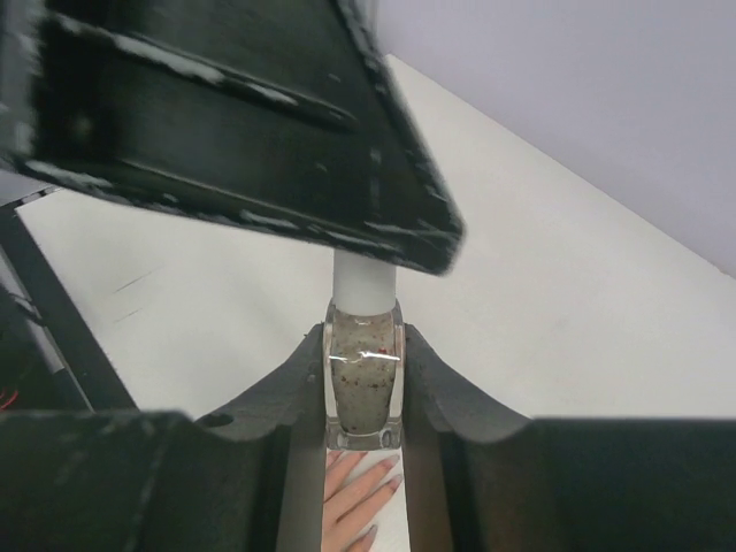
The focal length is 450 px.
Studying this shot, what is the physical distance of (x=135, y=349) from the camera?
1.640 feet

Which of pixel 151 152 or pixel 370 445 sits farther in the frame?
pixel 370 445

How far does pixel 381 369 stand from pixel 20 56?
0.293 feet

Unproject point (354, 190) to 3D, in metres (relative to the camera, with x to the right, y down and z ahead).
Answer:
(-0.003, -0.019, 0.093)

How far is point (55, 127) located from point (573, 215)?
704 mm

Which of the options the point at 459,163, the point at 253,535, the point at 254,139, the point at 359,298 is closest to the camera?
the point at 253,535

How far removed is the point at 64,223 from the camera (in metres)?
0.596

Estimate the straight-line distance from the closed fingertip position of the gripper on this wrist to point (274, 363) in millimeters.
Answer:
375

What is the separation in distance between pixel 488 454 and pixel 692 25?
676mm

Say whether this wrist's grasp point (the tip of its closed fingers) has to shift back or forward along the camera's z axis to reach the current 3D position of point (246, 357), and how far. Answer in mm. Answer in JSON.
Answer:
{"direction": "forward", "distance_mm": 354}

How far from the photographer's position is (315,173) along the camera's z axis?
3.54 inches

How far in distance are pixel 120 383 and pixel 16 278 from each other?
0.688 ft

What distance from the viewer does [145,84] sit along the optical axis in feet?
0.257

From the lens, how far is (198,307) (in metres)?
0.535

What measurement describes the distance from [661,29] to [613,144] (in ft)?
0.511

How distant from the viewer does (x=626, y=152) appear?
64.7cm

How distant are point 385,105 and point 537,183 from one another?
0.684 m

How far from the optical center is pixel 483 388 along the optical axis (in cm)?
50.5

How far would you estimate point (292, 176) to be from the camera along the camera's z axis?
89 mm

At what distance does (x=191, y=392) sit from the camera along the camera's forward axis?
476 mm

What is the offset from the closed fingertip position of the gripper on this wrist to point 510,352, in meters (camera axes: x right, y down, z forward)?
(0.168, 0.066, 0.383)

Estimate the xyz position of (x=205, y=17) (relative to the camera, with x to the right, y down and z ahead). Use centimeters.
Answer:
(-2.9, -4.7, 7.8)

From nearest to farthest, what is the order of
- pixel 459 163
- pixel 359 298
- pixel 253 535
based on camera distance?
pixel 253 535 < pixel 359 298 < pixel 459 163

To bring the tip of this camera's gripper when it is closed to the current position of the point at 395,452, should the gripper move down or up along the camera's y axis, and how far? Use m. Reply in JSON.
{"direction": "down", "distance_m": 0.156}

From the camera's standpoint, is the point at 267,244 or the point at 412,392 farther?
the point at 267,244

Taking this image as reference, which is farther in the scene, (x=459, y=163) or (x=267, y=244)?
(x=459, y=163)

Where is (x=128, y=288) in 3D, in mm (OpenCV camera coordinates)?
(-295, 8, 545)
